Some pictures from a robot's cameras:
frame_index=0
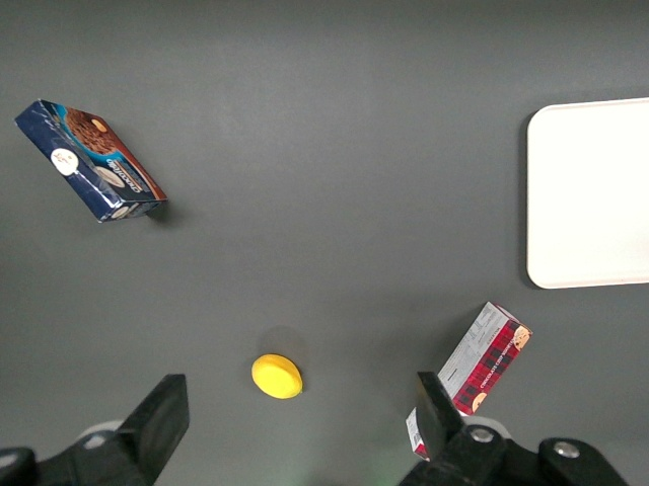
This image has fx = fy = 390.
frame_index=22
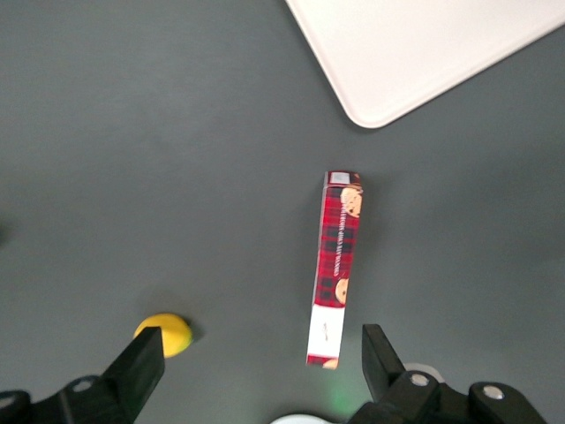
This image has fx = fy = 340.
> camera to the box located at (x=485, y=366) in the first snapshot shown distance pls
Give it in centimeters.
52.4
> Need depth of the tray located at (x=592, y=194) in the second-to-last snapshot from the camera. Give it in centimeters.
56.3
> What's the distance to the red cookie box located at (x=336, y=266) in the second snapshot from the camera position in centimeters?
39.9
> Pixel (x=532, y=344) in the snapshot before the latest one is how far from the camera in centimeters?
60.5
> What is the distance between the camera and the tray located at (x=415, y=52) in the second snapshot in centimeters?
39.2
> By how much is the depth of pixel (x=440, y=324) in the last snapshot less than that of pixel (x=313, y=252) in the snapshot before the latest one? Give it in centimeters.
8.0
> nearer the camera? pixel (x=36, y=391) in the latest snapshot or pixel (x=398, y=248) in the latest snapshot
pixel (x=398, y=248) in the latest snapshot
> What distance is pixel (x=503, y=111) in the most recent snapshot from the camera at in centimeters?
40.6
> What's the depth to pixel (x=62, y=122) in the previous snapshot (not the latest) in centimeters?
44.5
